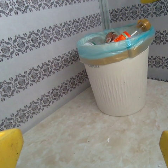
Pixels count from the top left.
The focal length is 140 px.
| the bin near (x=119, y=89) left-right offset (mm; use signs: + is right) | 100 |
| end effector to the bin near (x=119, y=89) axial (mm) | 375 |
